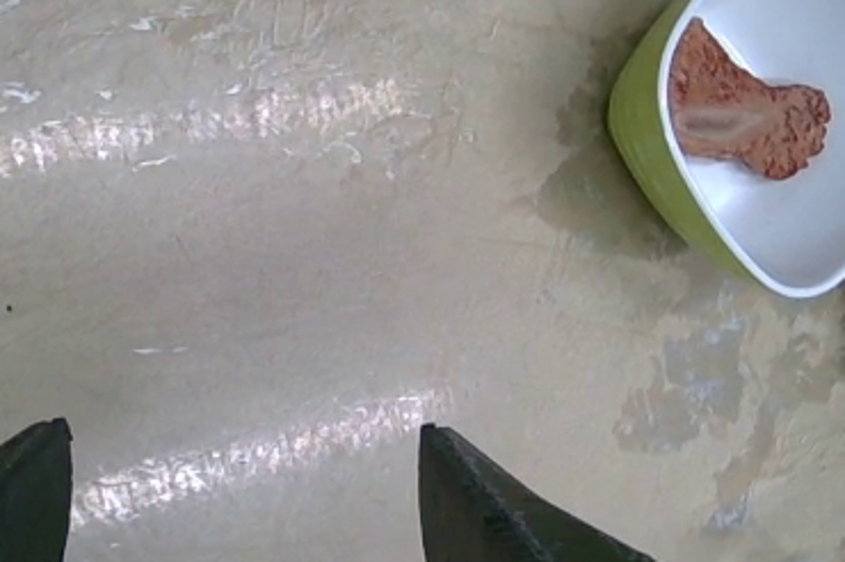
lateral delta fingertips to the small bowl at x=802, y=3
17.5 centimetres right
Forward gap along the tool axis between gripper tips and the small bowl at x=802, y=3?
about 17.9 centimetres
